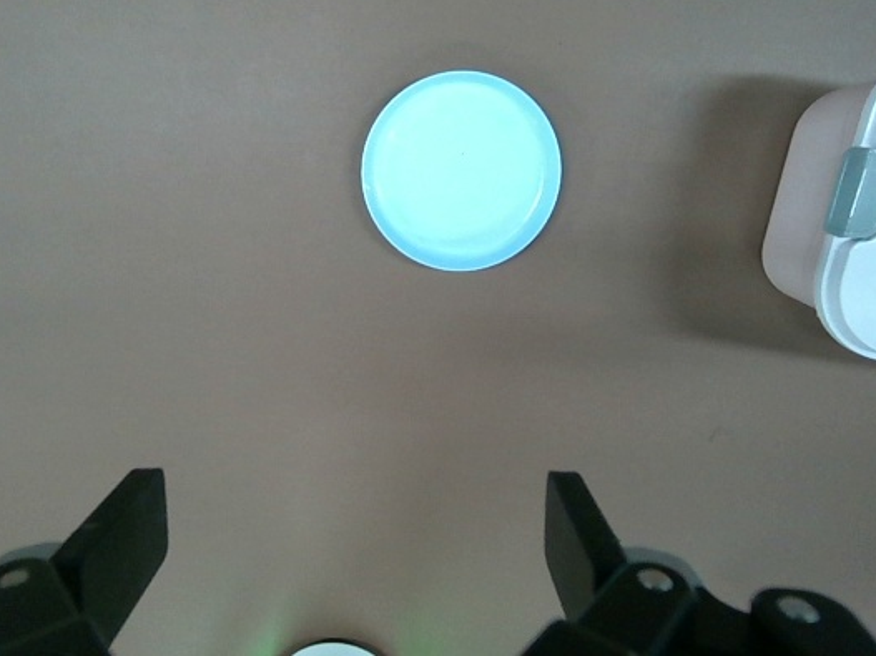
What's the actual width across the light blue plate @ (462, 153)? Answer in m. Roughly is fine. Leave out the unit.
0.19
